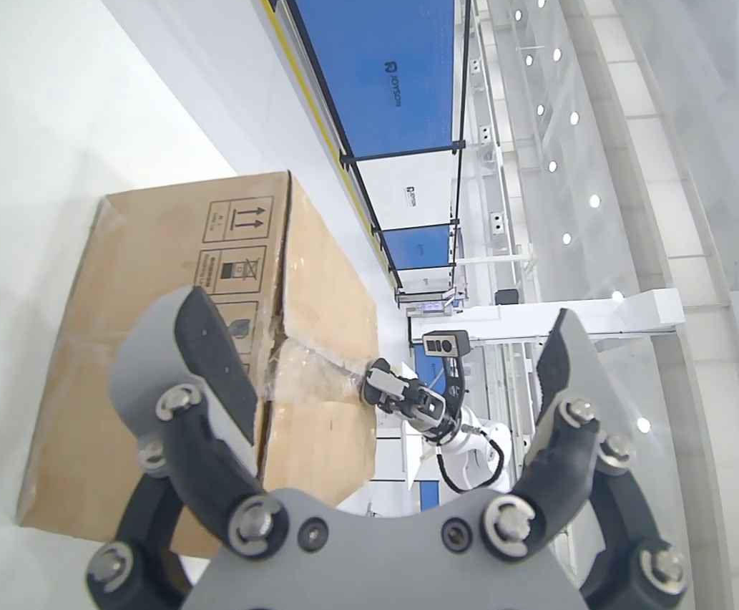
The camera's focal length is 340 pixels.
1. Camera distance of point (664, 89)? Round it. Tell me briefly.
Point (664, 89) is at a depth of 4.4 metres.
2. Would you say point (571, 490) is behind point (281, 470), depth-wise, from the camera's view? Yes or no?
No
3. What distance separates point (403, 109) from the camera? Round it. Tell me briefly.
In this image, the depth of point (403, 109) is roughly 2.6 metres.
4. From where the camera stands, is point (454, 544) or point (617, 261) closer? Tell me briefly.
Looking at point (454, 544) and point (617, 261), what sits nearer the lens is point (454, 544).
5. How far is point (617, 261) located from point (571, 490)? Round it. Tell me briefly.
In the real scene, point (617, 261) and point (571, 490) are separated by 6.6 metres, point to point.
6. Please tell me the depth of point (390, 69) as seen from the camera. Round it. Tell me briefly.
Measured from the camera, point (390, 69) is 2.3 metres away.
